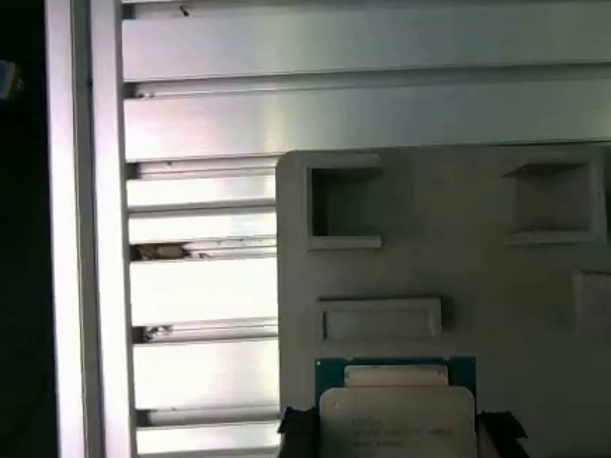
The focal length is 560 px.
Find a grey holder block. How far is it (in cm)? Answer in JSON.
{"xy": [395, 318], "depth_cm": 25.2}
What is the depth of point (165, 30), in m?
0.27
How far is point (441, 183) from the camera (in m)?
0.27
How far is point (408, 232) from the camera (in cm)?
26.6
